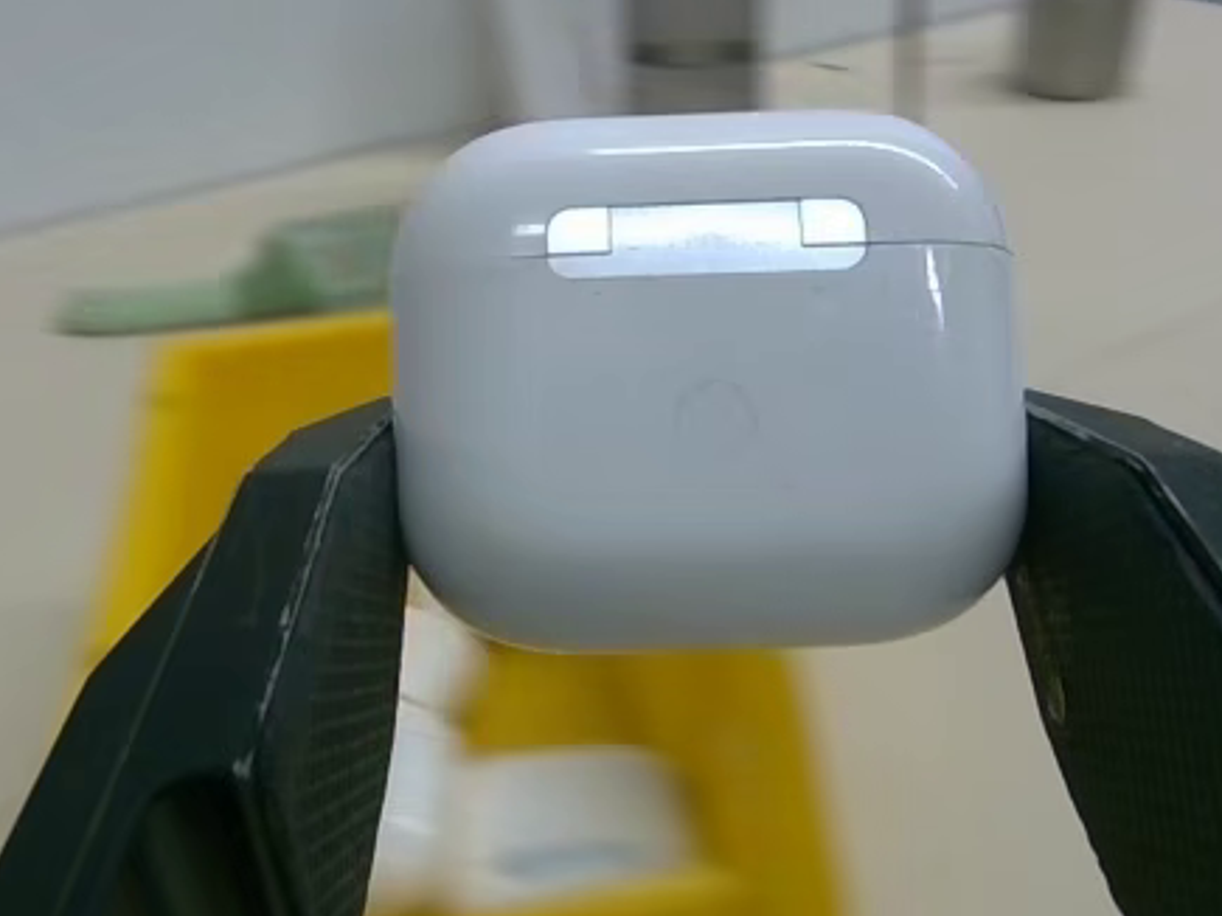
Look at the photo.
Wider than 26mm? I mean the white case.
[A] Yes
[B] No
A
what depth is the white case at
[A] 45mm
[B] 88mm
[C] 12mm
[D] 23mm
B
